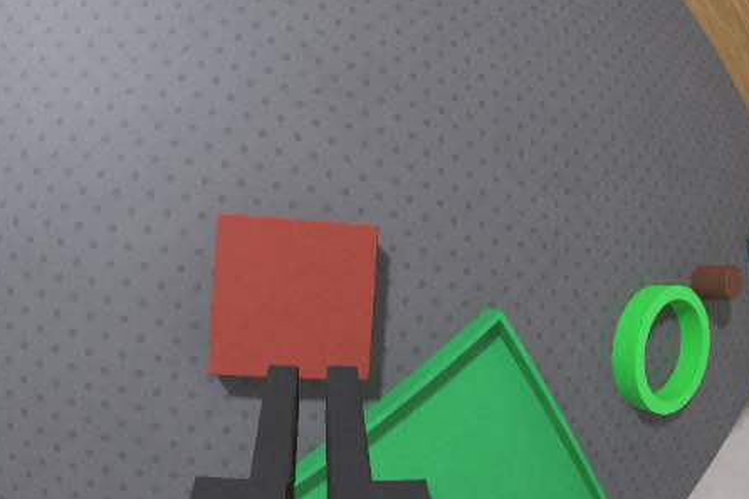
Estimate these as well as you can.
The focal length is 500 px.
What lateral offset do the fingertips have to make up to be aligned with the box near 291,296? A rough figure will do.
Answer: 1 cm left
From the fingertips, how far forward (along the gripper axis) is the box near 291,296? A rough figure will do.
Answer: roughly 10 cm
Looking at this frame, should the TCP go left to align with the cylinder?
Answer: no
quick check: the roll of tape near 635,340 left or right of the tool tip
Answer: right
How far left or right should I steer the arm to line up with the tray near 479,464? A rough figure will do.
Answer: 11 cm right
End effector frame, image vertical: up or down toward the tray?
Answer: down
